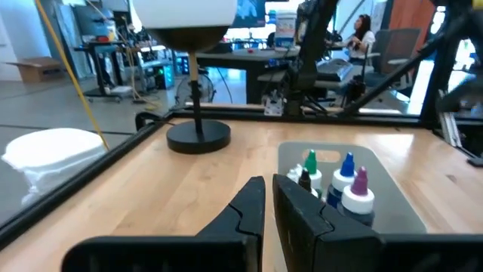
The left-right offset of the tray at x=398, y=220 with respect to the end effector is 16 centimetres right.
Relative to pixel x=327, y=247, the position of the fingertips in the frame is higher.
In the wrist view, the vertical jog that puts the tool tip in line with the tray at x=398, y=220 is 12 centimetres down.
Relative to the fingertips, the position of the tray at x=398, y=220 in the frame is lower.
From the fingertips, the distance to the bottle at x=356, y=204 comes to 16 centimetres.
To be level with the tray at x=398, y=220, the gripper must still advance 12 centimetres.
